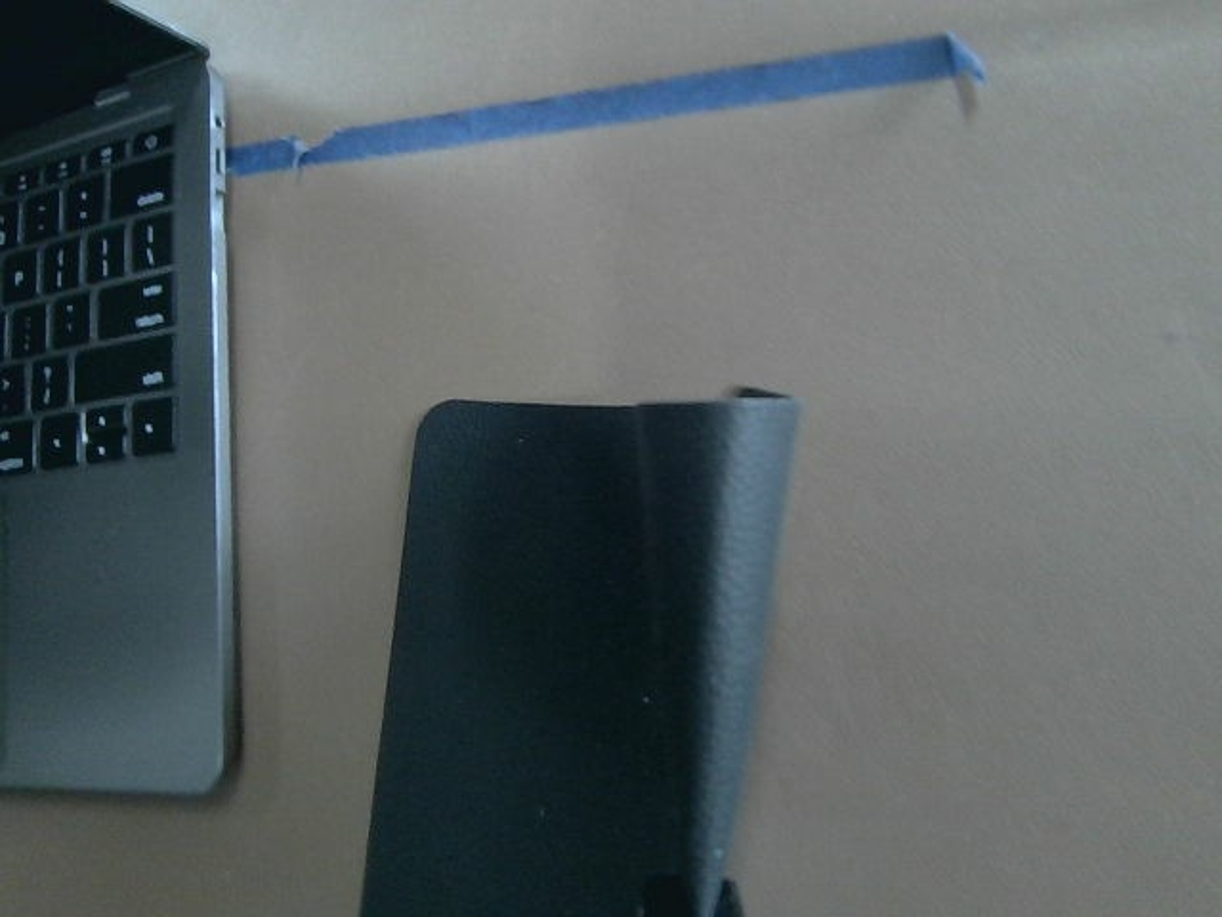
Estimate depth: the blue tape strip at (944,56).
0.196 m
